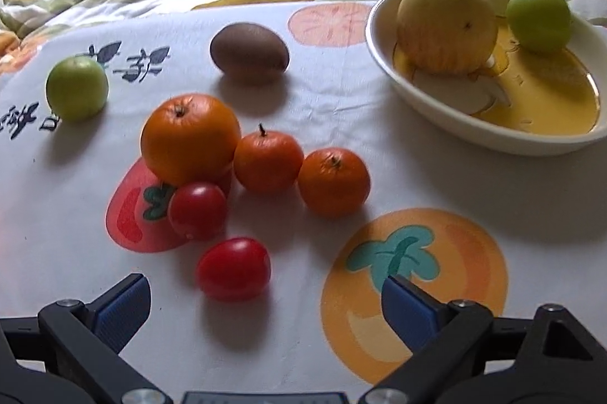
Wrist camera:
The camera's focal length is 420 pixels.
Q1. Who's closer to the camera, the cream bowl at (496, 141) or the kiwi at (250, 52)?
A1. the cream bowl

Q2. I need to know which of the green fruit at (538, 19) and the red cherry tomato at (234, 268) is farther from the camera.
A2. the green fruit

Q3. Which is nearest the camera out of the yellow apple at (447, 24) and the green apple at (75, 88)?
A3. the yellow apple

